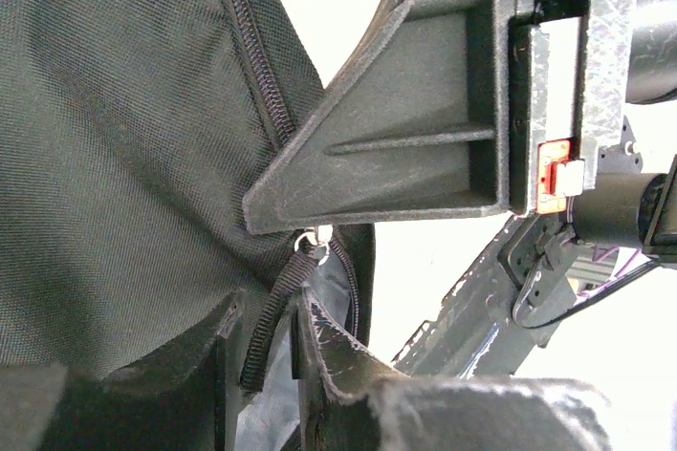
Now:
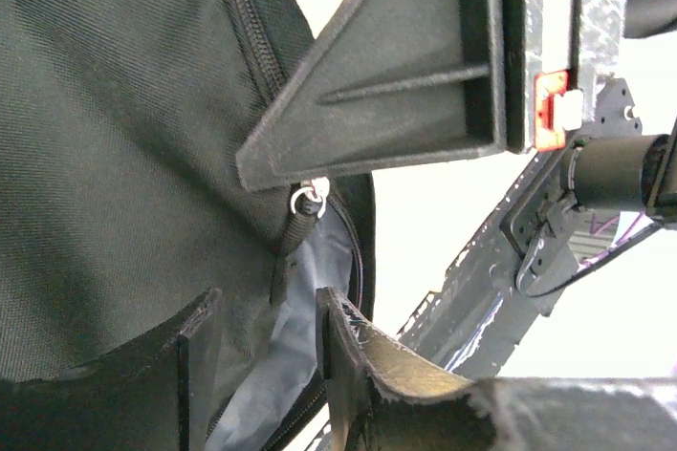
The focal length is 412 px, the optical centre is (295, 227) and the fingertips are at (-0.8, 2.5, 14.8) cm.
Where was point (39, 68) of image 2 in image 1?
[51, 109]
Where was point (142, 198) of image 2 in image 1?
[146, 233]
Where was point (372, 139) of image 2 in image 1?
[377, 190]
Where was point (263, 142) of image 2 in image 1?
[270, 188]
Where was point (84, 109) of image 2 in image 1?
[92, 149]
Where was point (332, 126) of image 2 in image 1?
[338, 176]
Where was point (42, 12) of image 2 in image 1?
[58, 57]
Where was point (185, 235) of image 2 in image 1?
[186, 270]
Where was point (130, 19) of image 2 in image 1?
[143, 66]
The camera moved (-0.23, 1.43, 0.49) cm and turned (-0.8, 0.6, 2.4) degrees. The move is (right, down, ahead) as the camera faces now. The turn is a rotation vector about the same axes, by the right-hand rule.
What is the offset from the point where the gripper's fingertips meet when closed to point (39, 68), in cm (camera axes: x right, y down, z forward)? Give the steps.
In image 1: (51, 109)
Lens distortion: small
With the camera's turn undone = (51, 109) rotated by (0.8, -0.6, -2.4) degrees = (39, 113)
Parallax in y = 113 - 68 = 45 px
Pixels from centre = 113 - 227 = -114 px
Depth = (focal length · move down - pixels from centre · move ahead) / parallax = (412 · 1.43 - (-114) · 0.49) / 45 = (589.16 - (-55.86)) / 45 = 645.02 / 45 = 14.3 cm
Right of the camera = (x - centre x) · depth / focal length = (39 - 295) · 14.3 / 412 = -8.9 cm
Down from the camera = (y - centre y) · depth / focal length = (68 - 227) · 14.3 / 412 = -5.5 cm
From the fingertips = (right, down, depth) - fingertips = (-8.9, -5.5, 14.3) - (-0.8, 2.5, 14.8) = (-8.1, -8.0, -0.5) cm
Is that point where the fingertips would close? no
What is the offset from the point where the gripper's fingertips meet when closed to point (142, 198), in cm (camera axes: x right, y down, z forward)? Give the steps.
In image 1: (146, 233)
Lens distortion: small
With the camera's turn undone = (146, 233) rotated by (0.8, -0.6, -2.4) degrees = (141, 234)
Parallax in y = 234 - 198 = 36 px
Pixels from centre = 234 - 227 = 7 px
Depth = (focal length · move down - pixels from centre · move ahead) / parallax = (412 · 1.43 - 7 · 0.49) / 36 = (589.16 - 3.43) / 36 = 585.73 / 36 = 16.3 cm
Right of the camera = (x - centre x) · depth / focal length = (142 - 295) · 16.3 / 412 = -6.1 cm
Down from the camera = (y - centre y) · depth / focal length = (198 - 227) · 16.3 / 412 = -1.1 cm
From the fingertips = (right, down, depth) - fingertips = (-6.1, -1.1, 16.3) - (-0.8, 2.5, 14.8) = (-5.3, -3.6, 1.5) cm
Is that point where the fingertips would close? no
